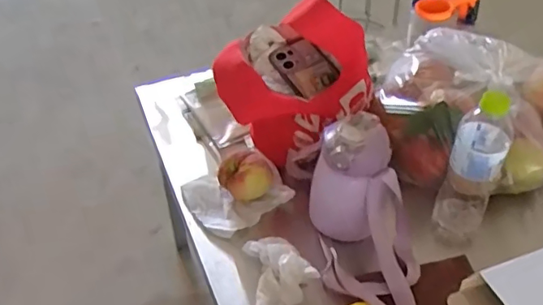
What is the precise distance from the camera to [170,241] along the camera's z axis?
56.03 inches

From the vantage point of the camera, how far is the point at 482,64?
2.683ft

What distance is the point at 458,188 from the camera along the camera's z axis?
2.469ft

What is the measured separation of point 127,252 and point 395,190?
3.082ft

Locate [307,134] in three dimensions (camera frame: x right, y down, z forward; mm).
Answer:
(55, -28, 844)

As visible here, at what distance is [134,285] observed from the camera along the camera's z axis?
1.46m

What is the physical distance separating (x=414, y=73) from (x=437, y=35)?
8.8 cm

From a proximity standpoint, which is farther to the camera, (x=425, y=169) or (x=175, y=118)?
(x=175, y=118)

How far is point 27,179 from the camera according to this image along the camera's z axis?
1.74 metres

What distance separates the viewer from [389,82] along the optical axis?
922mm

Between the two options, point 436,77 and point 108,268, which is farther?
point 108,268

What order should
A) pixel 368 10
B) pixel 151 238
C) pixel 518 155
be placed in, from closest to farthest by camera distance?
1. pixel 518 155
2. pixel 151 238
3. pixel 368 10

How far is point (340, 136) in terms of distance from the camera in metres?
0.68

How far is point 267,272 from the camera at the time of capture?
730 millimetres

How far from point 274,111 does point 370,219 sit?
210 mm

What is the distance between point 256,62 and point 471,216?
407 mm

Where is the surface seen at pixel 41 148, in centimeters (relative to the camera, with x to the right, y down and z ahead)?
(-79.5, -1.5, 184.5)

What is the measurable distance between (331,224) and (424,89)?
0.25m

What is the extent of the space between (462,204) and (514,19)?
1.47m

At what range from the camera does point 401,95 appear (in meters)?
0.86

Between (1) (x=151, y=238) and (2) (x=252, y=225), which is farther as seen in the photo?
(1) (x=151, y=238)

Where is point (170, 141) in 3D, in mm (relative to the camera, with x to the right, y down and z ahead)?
(-185, -20, 986)

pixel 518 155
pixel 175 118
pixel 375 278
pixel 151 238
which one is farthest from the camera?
pixel 151 238
